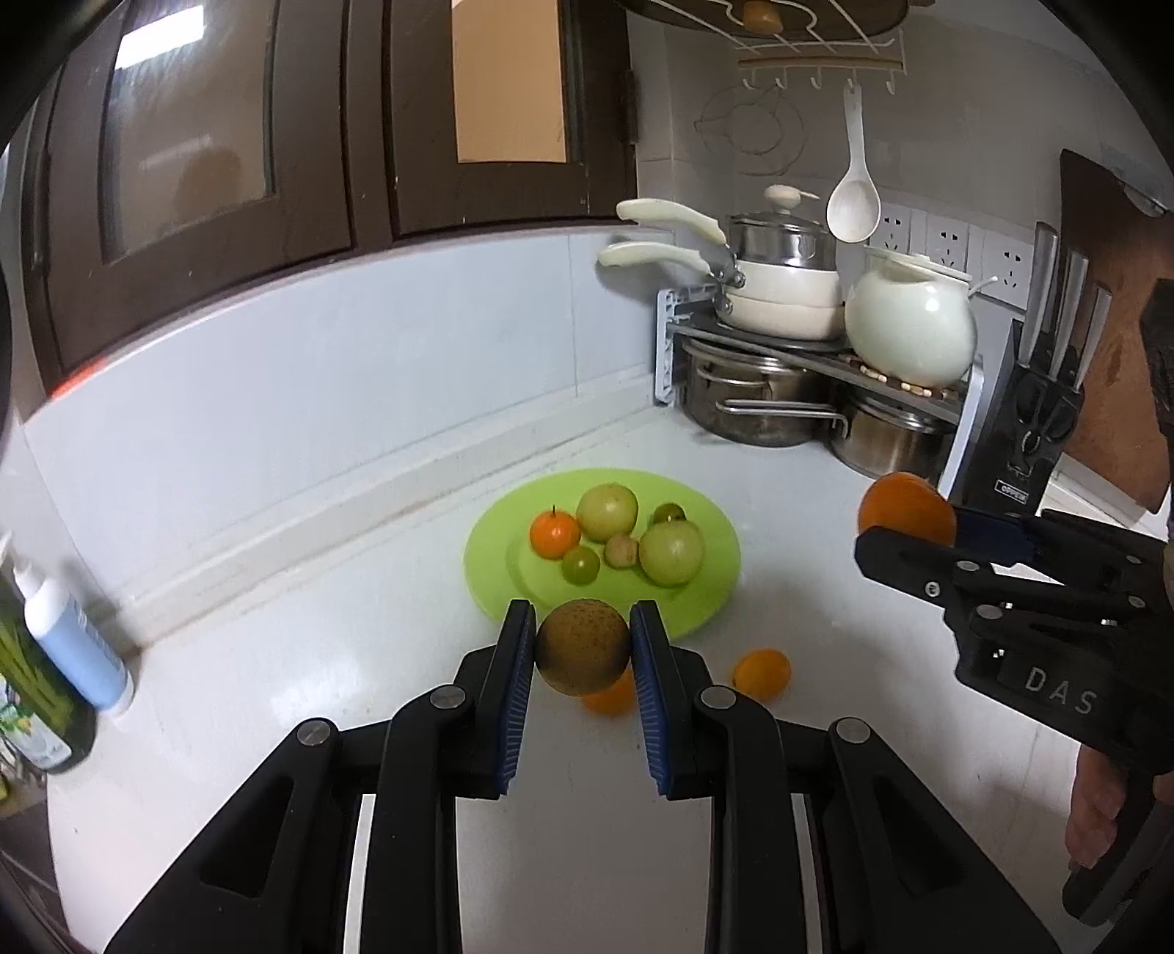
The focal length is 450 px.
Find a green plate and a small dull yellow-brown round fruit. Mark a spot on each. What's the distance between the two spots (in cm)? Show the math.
Green plate: at (503, 571), depth ~ 34.3 cm
Small dull yellow-brown round fruit: at (585, 641), depth ~ 10.5 cm
Offset in the image plane ~ 6.6 cm
Depth offset = 34.3 - 10.5 = 23.8 cm
Straight-line distance = sqrt(offset in the image plane**2 + depth offset**2) = sqrt(6.6**2 + 23.8**2) = 24.7 cm
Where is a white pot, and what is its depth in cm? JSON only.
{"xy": [907, 312], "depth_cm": 31.5}
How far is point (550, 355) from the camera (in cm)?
49.6
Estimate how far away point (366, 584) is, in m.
0.35
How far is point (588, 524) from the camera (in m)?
0.36
